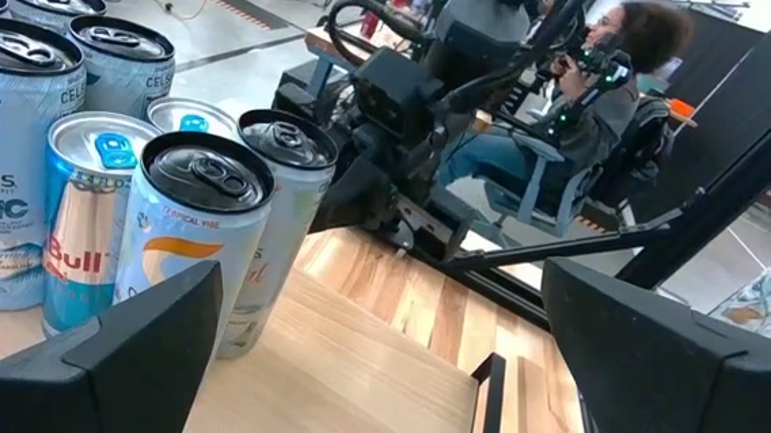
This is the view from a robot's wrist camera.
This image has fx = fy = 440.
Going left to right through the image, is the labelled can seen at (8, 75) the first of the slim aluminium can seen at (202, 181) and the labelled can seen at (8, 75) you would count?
yes
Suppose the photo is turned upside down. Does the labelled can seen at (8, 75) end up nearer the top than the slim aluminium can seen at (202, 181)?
no
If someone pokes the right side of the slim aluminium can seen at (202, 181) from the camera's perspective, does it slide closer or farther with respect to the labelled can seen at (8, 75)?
closer
